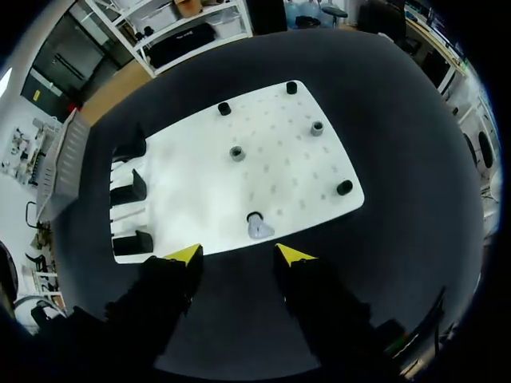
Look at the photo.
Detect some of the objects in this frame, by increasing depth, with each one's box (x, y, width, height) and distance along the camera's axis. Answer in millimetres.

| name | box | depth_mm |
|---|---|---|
| black cylinder | [336, 180, 17, 15] | 122 |
| black plastic bracket | [113, 231, 40, 25] | 124 |
| gray cylinder | [311, 121, 12, 15] | 144 |
| black plastic bracket | [110, 169, 37, 38] | 150 |
| white board | [111, 81, 253, 176] | 151 |
| gray cylinder | [230, 146, 16, 16] | 154 |
| black cylinder | [286, 81, 11, 13] | 159 |
| black cylinder | [218, 102, 14, 14] | 168 |
| black plastic bracket | [112, 126, 35, 37] | 174 |
| white metal shelf | [155, 33, 93, 43] | 1271 |

